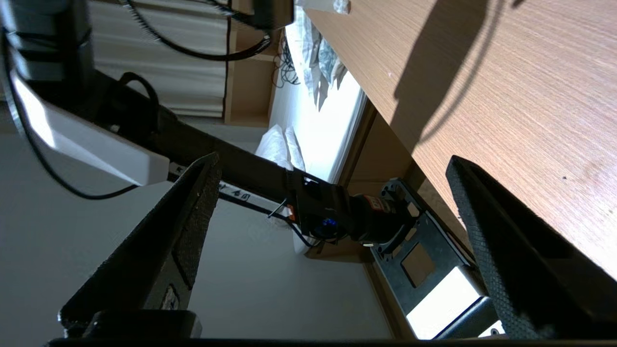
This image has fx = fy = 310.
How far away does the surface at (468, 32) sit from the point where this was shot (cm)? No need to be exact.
33 cm
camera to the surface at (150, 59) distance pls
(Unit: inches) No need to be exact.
78 in
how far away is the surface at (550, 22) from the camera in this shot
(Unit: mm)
256 mm
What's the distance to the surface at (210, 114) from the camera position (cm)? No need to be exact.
234 cm
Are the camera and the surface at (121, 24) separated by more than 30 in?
yes
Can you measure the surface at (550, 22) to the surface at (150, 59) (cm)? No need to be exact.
221 cm
